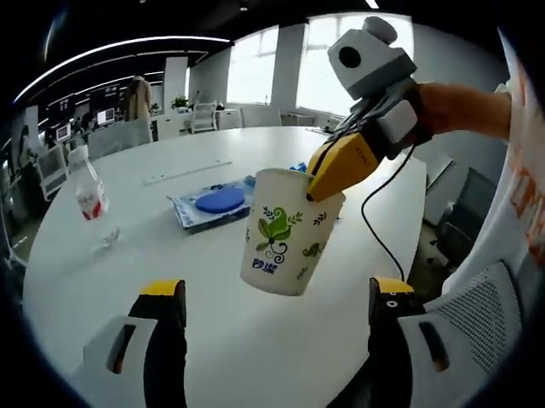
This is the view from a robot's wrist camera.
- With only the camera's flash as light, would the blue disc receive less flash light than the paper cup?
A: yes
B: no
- A
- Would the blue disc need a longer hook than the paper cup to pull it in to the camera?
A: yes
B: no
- A
